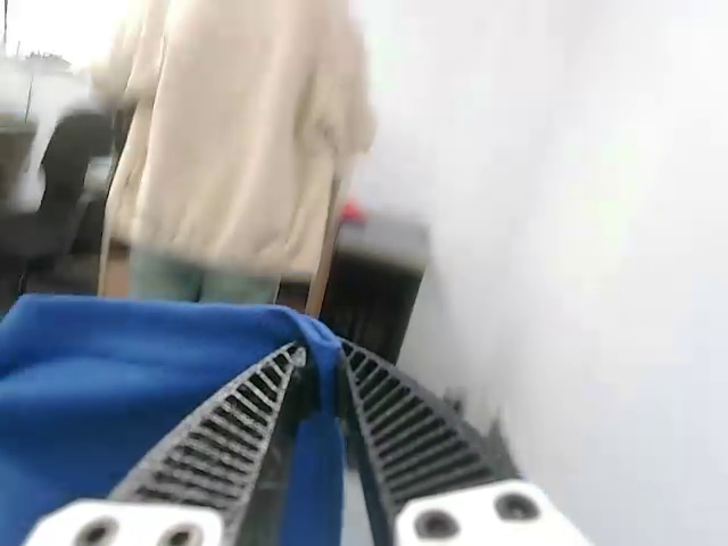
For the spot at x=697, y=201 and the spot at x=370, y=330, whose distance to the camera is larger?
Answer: the spot at x=370, y=330
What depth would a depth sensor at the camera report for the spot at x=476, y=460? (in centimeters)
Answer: approx. 8.8 centimeters
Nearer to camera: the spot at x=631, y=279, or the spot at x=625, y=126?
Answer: the spot at x=631, y=279
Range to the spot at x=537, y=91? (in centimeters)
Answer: approx. 157.2 centimeters
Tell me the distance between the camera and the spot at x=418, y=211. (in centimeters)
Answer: approx. 179.9 centimeters
